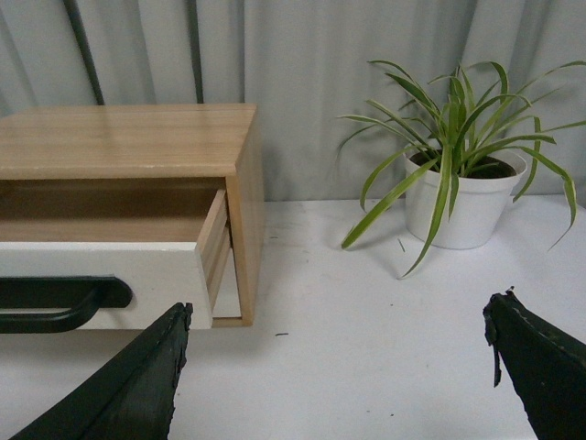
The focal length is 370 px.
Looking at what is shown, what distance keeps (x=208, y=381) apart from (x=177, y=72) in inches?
17.55

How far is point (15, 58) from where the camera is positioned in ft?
1.812

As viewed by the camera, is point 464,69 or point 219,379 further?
point 464,69

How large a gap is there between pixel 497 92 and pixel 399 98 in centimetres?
15.3

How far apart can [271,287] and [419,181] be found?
0.865 feet

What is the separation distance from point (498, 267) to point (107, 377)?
57.1 cm

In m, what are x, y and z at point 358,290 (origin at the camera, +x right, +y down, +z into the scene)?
(0.088, 0.089, 0.494)

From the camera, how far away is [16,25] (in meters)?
0.519

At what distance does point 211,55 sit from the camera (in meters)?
0.552

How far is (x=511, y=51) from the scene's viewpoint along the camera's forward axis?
1.813 feet

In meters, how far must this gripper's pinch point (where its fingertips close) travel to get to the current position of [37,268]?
0.236

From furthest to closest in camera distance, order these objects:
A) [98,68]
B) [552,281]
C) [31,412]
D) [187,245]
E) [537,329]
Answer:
[98,68] > [552,281] > [31,412] > [187,245] > [537,329]

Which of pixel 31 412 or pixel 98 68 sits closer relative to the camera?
pixel 31 412

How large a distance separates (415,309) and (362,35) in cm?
40.8

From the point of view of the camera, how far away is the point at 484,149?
1.750 ft

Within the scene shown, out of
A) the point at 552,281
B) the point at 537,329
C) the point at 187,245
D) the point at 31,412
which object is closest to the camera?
the point at 537,329

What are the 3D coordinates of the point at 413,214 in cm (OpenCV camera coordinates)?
(19.4, -1.7, 58.9)

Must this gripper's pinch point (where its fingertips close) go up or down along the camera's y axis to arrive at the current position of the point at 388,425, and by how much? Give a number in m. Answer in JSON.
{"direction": "down", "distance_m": 0.163}

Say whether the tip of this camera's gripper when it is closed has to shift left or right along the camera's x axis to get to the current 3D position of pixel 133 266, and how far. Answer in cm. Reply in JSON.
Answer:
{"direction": "left", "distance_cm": 11.7}

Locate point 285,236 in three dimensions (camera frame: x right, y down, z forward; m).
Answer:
(-0.013, 0.019, 0.612)

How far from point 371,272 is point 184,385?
288 mm

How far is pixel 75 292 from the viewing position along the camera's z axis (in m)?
0.256

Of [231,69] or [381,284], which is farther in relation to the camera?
[231,69]

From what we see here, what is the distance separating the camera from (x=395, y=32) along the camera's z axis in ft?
1.803

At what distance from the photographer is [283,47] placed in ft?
1.831

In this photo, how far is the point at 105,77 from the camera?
56.1 cm

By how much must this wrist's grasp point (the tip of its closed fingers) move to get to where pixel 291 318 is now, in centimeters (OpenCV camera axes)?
(-1.0, 9.3, 34.9)
